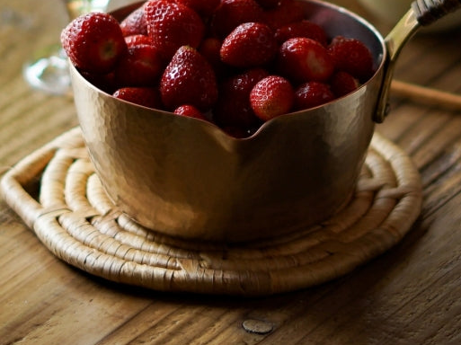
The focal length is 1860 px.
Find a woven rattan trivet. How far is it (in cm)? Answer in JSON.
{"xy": [191, 264], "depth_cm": 85.3}
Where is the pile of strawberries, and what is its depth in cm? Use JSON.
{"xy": [218, 49], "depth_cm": 87.6}
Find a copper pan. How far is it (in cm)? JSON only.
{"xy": [285, 145], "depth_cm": 83.6}
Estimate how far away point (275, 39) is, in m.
0.874
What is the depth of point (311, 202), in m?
0.866
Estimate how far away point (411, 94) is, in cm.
101.0
